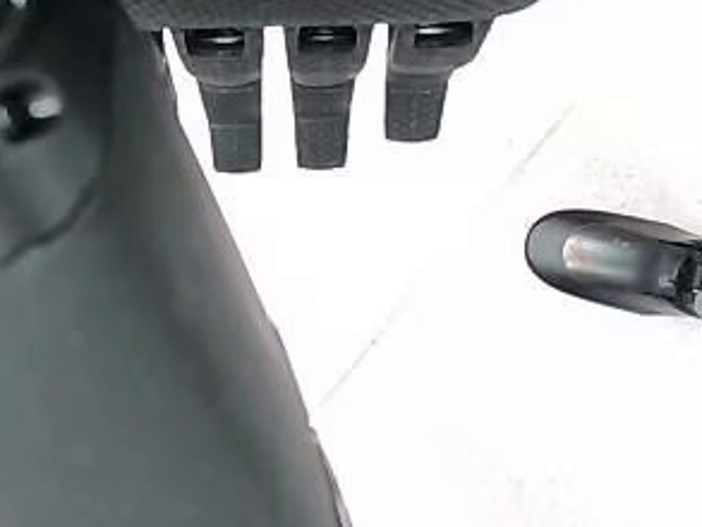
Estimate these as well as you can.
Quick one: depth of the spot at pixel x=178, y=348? 65 millimeters
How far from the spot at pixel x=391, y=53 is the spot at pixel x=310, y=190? 485 millimeters
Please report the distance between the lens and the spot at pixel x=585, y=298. 576 millimeters
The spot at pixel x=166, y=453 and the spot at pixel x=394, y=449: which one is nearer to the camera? the spot at pixel x=166, y=453
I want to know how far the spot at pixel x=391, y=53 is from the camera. 137 millimeters
